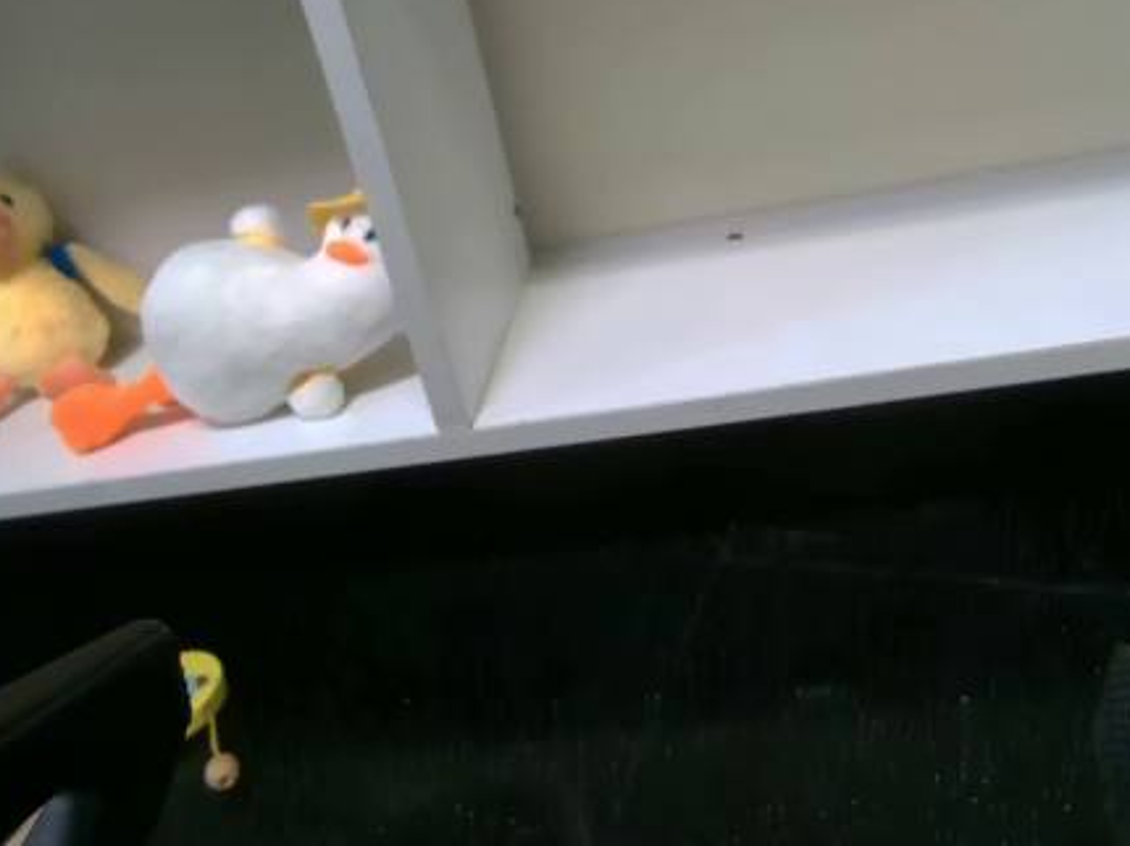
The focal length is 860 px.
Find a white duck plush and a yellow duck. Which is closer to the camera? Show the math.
White duck plush: pixel (269, 319), depth: about 34.0 cm
Yellow duck: pixel (35, 324), depth: about 43.0 cm
Depths: 34.0 < 43.0
Answer: white duck plush
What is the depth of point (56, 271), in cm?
44.7
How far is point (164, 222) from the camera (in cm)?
47.1
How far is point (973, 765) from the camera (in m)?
0.265
